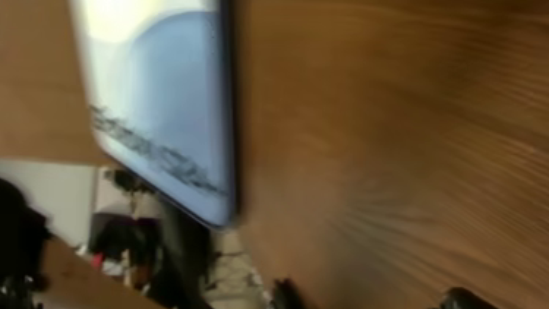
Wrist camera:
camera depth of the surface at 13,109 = 86 cm
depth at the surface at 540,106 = 30 cm
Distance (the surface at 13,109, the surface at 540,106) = 86 cm
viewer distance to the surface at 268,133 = 72 cm
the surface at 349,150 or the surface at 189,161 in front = the surface at 189,161
